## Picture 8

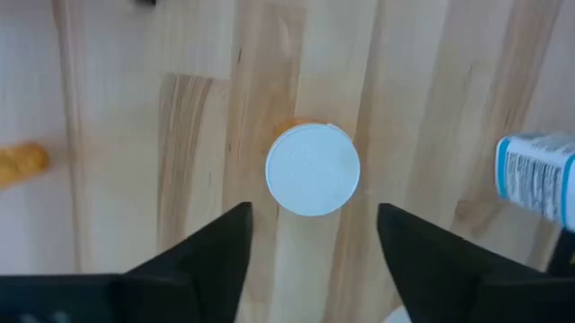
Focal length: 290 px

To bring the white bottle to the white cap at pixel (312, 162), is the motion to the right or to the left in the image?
left
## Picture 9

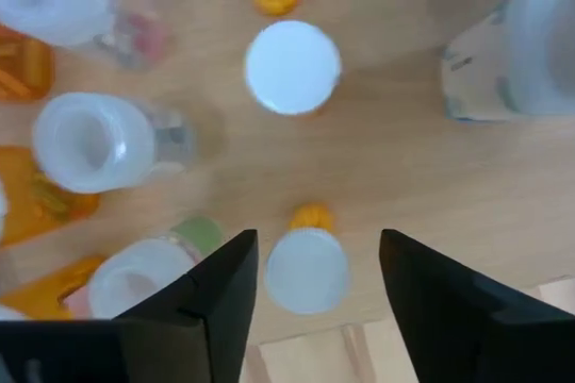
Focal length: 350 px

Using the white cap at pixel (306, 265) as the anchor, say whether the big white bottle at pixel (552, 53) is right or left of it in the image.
right
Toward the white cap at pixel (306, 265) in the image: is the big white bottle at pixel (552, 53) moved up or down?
down
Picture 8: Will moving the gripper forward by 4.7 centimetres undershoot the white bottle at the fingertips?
Yep.
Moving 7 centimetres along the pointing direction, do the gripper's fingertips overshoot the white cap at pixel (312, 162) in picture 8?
Yep.
